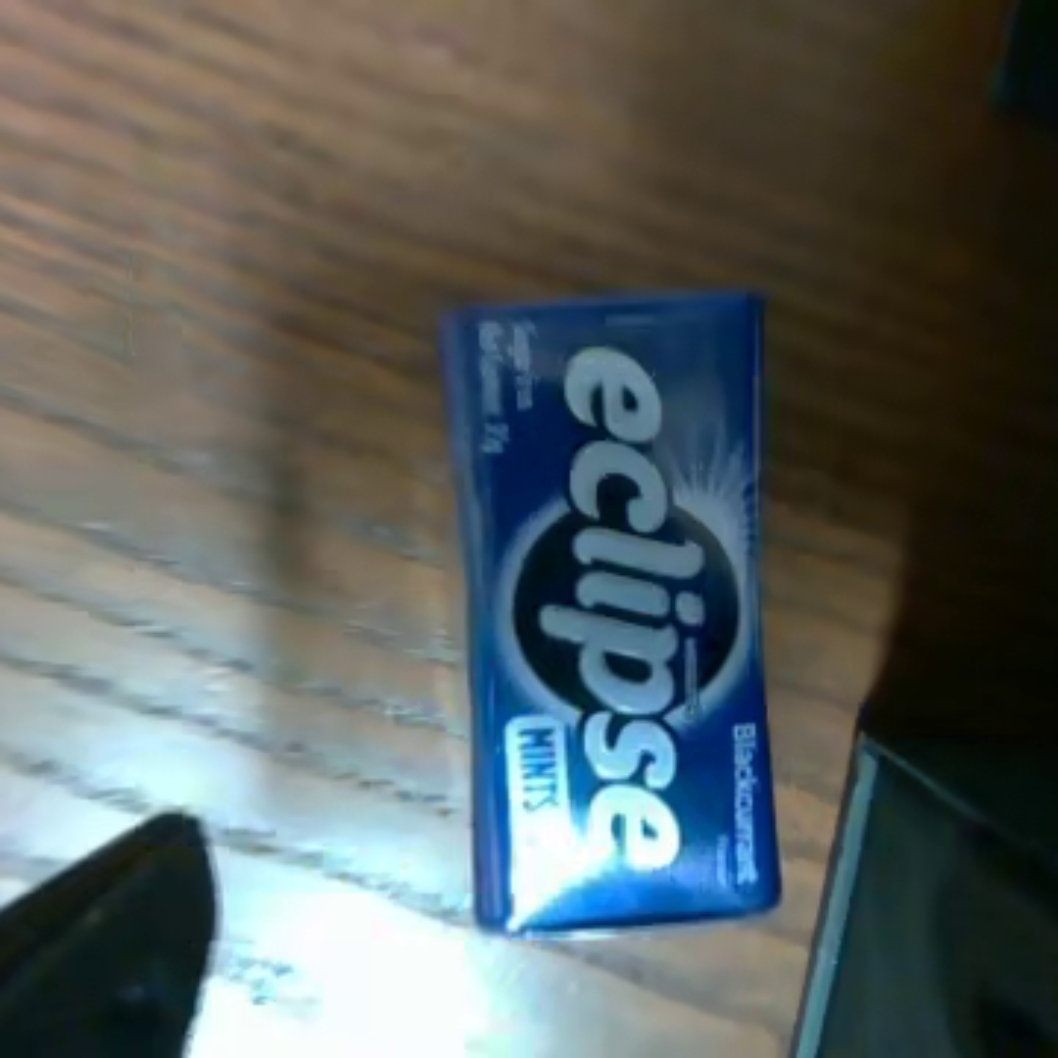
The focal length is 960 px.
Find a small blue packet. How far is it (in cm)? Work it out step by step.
Location: (601, 386)
Endpoints: (598, 301), (638, 923)
Apparent size = √((638 − 598)² + (923 − 301)²) = 623 px
Real size ≈ 7.4 cm
Depth = focal length × real size / apparent size = 960 × 7.4 / 623 = 11.4 cm
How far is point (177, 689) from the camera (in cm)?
12.9
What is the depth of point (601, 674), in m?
0.11
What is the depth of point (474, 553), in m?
0.11
